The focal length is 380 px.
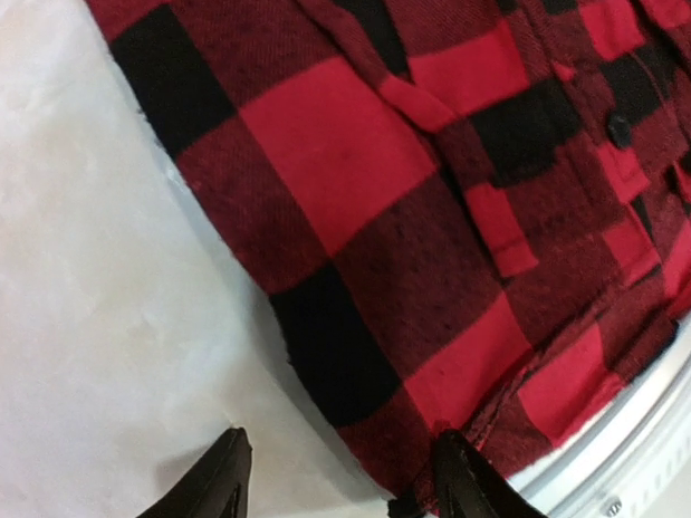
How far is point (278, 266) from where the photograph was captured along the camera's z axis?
88mm

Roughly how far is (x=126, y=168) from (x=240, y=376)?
0.061 m

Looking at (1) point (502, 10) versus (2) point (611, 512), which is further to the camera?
(2) point (611, 512)

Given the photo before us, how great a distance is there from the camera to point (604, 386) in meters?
0.114

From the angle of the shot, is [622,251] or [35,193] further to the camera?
[622,251]

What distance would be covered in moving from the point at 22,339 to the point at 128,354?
0.035 m

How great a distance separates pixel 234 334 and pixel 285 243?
1.04 inches

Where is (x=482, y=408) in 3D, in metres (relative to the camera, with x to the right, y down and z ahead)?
(0.041, 0.045, 0.103)

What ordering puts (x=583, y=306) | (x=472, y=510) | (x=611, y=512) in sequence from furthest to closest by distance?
(x=611, y=512) → (x=583, y=306) → (x=472, y=510)

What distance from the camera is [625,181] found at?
0.093m

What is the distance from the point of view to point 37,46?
0.072m

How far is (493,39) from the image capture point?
3.33 inches

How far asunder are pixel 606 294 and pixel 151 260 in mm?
134

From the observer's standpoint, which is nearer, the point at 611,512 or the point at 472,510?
the point at 472,510

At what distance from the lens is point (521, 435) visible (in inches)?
4.25

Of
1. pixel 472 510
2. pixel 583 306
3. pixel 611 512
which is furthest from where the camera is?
pixel 611 512

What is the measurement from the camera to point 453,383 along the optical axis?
3.98 inches

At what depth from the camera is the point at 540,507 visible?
12.1cm

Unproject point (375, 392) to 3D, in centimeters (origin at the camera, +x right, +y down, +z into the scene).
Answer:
(0.8, 3.5, 9.5)

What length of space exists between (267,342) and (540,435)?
97 mm

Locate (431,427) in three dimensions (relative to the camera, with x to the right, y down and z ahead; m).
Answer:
(0.025, 0.048, 0.100)

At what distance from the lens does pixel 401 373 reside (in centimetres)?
9.7

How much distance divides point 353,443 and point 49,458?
0.095 metres
